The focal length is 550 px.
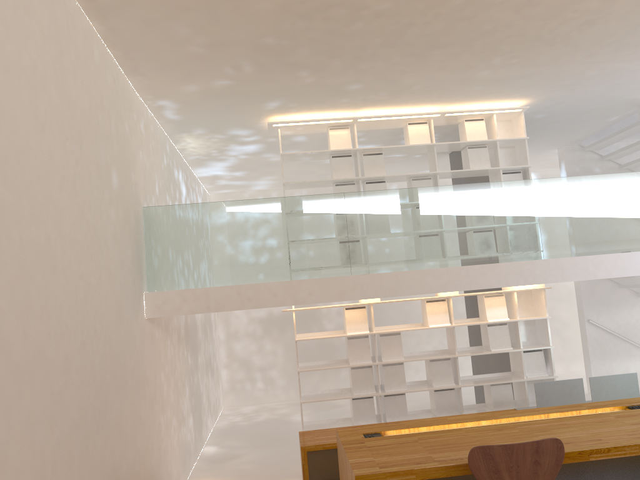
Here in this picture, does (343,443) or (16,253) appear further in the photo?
(343,443)

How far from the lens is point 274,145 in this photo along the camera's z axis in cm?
730

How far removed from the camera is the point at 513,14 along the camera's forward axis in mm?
4337

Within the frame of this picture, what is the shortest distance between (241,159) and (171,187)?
163 cm

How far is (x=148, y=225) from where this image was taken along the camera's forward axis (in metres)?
4.95

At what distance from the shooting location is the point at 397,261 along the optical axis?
16.7 feet

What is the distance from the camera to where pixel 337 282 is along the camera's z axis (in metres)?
4.91

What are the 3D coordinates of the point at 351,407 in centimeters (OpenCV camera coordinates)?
(35, 186, 616)

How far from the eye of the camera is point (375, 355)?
6.10 metres

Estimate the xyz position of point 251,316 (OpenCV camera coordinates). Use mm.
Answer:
(-1247, 1395, 10101)

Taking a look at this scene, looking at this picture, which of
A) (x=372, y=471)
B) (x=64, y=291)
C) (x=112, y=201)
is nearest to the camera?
(x=372, y=471)

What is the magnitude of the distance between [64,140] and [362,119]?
3.67 m

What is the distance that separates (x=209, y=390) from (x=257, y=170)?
344 cm

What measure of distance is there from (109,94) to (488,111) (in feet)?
13.5

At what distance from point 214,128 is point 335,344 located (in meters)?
5.19

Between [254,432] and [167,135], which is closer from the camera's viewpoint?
[167,135]

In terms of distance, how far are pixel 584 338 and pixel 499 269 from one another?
178 inches

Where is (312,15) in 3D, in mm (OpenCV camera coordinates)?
(-58, -1663, 4114)

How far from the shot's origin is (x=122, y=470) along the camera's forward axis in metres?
3.81

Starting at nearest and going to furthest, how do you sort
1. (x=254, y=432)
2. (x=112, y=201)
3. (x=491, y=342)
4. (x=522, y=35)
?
(x=112, y=201) → (x=522, y=35) → (x=491, y=342) → (x=254, y=432)

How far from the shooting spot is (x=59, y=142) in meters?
3.13

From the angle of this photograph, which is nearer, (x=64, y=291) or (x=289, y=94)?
(x=64, y=291)

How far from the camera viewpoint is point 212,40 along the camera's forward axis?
4.33 meters
